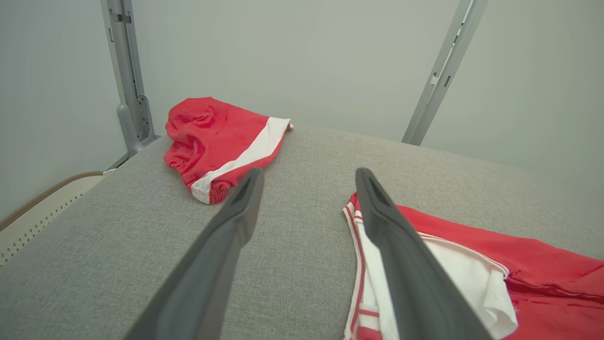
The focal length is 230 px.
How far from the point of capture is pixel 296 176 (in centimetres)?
33.7

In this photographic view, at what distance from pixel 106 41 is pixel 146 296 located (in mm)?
742

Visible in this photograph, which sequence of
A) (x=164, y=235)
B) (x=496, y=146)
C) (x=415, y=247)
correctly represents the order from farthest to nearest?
1. (x=496, y=146)
2. (x=164, y=235)
3. (x=415, y=247)

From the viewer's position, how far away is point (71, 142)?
1.795ft

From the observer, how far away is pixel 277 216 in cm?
27.2

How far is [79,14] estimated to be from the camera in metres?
0.51

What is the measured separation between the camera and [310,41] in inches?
27.83

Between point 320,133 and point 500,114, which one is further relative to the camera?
point 500,114

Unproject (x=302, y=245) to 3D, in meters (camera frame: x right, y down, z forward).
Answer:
(0.001, 0.089, 0.246)

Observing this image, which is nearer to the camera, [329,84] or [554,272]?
[554,272]

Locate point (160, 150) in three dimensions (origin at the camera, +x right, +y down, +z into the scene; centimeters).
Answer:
(-22.6, -1.9, 36.5)

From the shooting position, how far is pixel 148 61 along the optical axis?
30.58 inches

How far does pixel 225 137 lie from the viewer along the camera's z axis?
0.34m

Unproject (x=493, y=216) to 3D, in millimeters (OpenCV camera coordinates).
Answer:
(286, 79, 333)

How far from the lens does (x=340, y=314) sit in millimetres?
201

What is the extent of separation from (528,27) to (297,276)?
930 mm

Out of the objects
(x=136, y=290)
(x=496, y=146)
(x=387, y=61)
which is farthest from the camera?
(x=496, y=146)

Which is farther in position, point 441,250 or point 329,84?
point 329,84

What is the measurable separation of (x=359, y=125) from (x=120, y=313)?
2.589ft

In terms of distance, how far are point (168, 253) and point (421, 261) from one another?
0.759 ft

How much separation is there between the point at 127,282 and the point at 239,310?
10.1cm

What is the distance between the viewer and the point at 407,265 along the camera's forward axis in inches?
2.48

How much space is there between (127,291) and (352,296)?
198mm
